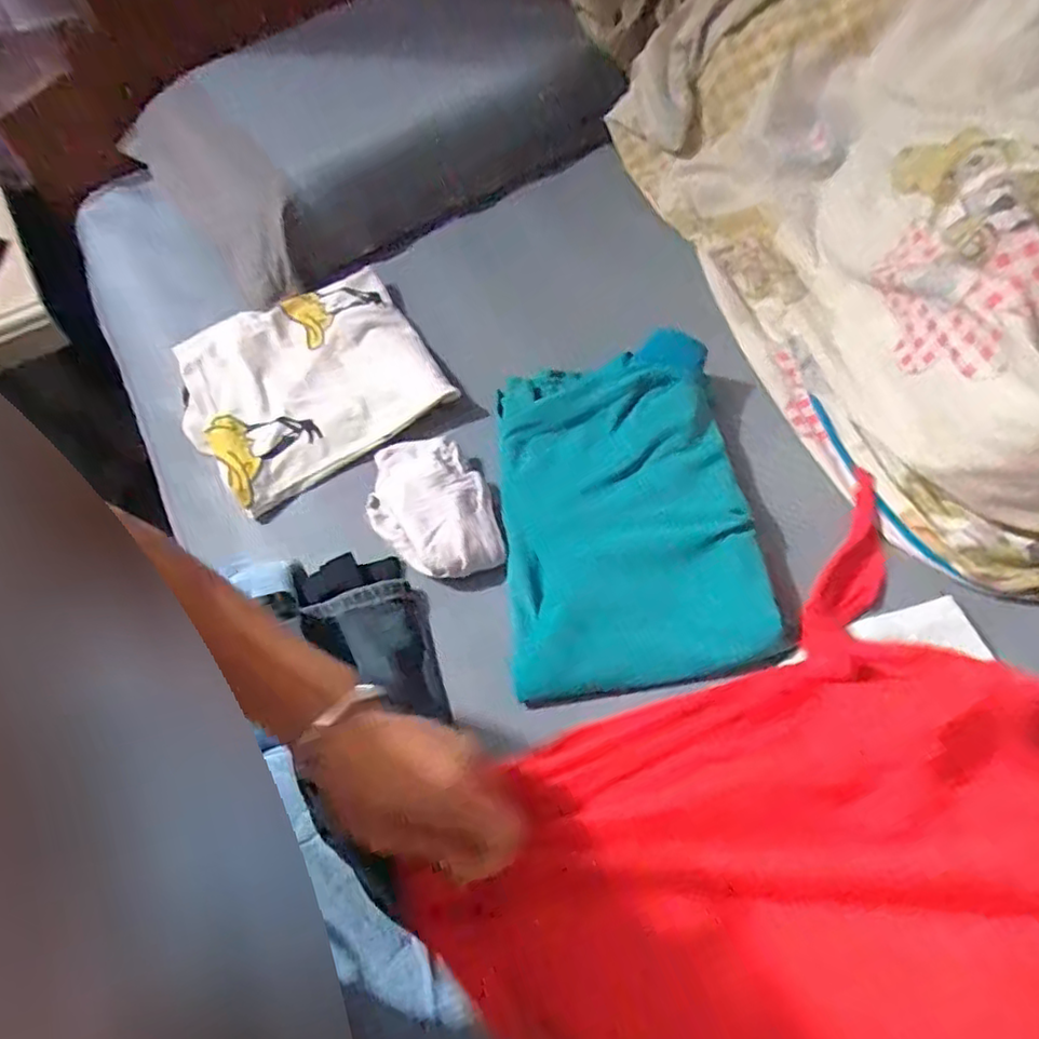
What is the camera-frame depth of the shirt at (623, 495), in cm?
60.4
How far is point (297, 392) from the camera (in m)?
0.701
